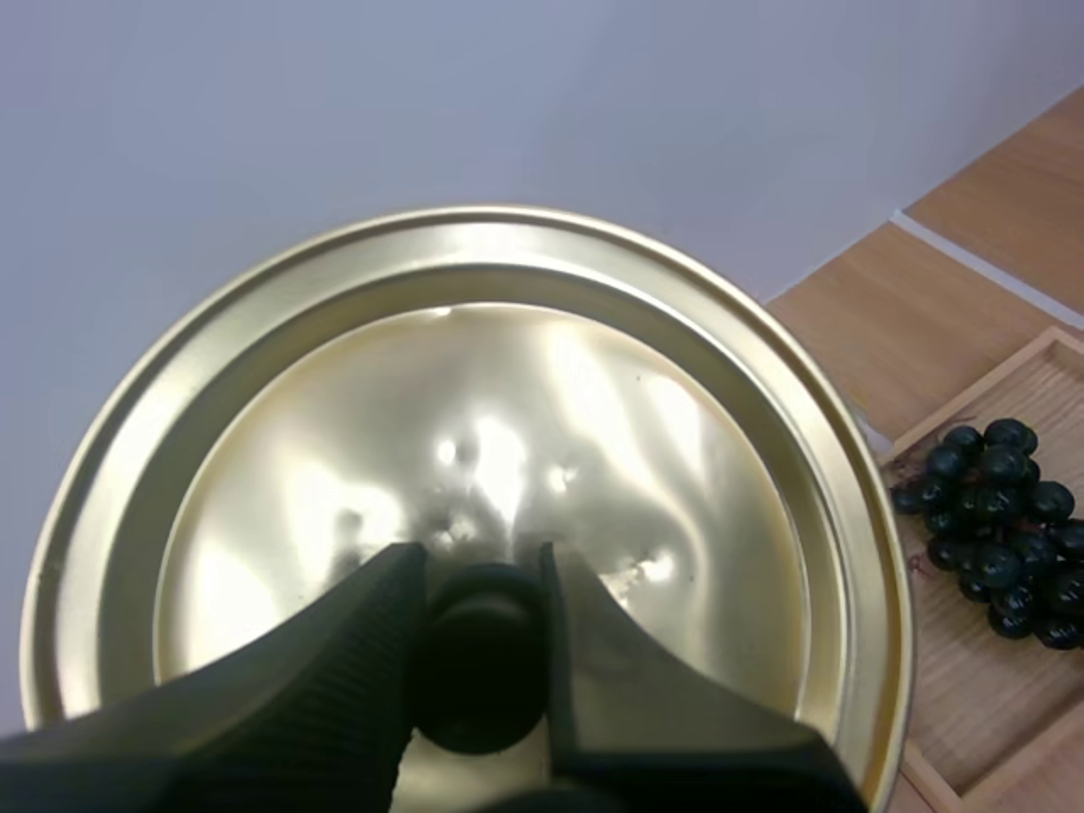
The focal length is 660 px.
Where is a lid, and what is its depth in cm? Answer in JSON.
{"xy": [492, 381], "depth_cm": 14.6}
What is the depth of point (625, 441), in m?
0.146
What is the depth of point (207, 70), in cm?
22.0
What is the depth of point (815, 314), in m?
0.504
